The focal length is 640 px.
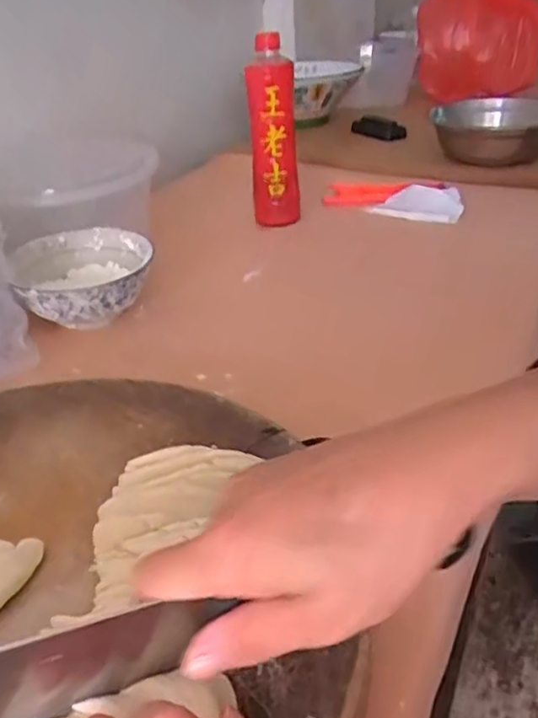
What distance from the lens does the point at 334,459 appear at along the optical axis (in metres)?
0.224

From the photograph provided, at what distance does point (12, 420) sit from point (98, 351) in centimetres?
16.2

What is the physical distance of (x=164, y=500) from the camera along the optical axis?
1.125 ft

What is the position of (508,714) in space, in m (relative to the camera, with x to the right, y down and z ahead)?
(0.380, 0.563, 1.023)

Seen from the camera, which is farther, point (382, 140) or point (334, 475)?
point (382, 140)

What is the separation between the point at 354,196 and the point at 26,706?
2.520 feet

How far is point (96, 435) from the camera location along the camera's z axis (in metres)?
0.430

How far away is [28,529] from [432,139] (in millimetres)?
836

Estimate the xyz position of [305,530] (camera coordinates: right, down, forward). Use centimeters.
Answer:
(1.2, 5.5, 20.3)

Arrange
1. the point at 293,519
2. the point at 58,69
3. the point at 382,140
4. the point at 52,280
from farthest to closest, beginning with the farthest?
1. the point at 382,140
2. the point at 58,69
3. the point at 52,280
4. the point at 293,519

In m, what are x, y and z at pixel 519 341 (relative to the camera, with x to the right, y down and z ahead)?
(0.345, -0.024, 0.887)

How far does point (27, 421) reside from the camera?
1.459ft

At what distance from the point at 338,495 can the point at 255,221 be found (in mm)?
702

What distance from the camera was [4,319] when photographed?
0.559 metres

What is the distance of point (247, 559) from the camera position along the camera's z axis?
205mm

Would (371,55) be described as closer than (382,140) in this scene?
No

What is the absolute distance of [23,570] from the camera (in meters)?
0.322

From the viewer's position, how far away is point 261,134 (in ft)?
2.648

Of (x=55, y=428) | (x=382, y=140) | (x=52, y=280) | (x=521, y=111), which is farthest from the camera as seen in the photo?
(x=382, y=140)

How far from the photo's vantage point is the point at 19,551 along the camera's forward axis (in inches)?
12.90

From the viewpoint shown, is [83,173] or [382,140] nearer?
[83,173]

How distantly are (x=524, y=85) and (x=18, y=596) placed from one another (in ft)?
5.027

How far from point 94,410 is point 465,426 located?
0.990 ft
